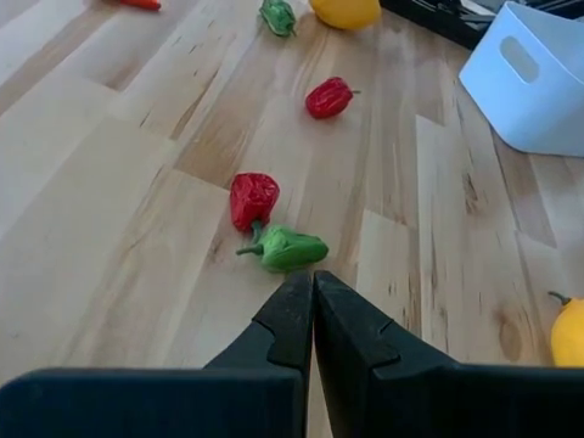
When you look at this photo, can you tell me which of the two, the green pepper near (x=286, y=248) or point (x=175, y=353), is positioned farther away from the camera that took it?
=> green pepper near (x=286, y=248)
Does point (x=325, y=60) appear closer to the camera than point (x=29, y=178) in this picture?
=> No
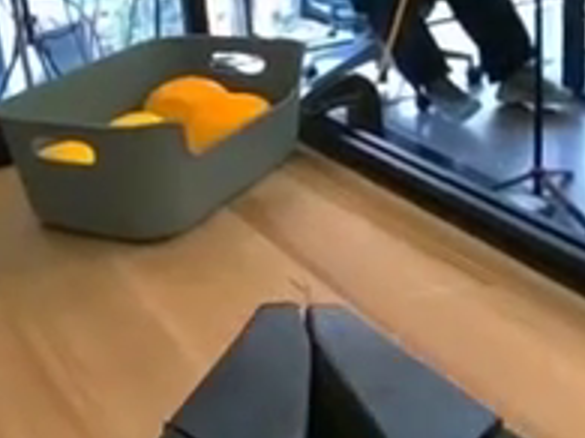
When you look at this photo, can you tell me which of the two, point (x=82, y=151) or point (x=397, y=7), is positioned farther away from the camera that took it?
=> point (x=397, y=7)
Does point (x=466, y=382) appear closer to the camera than the blue-grey tub near (x=151, y=184) in this picture?
=> Yes
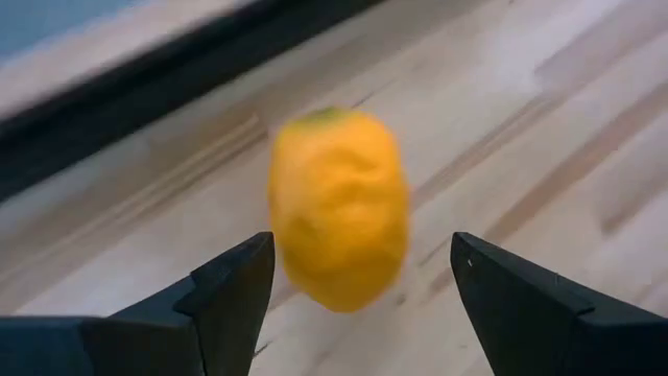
When you look at this photo, can you tell me which of the two, the lemon near (x=336, y=209) or point (x=355, y=348), is positioned farther away from the camera that took it?
=> point (x=355, y=348)
Does point (x=383, y=168) appear closer to the camera than point (x=577, y=38) in this picture?
=> Yes
